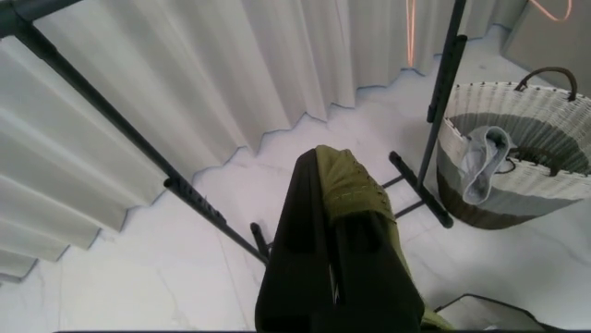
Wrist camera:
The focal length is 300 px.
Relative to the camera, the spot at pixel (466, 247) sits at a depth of 115.0 cm.
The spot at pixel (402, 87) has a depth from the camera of 165.3 cm.
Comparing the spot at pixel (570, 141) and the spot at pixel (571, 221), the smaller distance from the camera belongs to the spot at pixel (570, 141).
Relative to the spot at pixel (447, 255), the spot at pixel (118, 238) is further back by 36.2 cm.
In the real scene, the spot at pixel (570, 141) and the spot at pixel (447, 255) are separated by 55.6 cm, point to point.
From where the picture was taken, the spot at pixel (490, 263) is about 110.5 cm away.
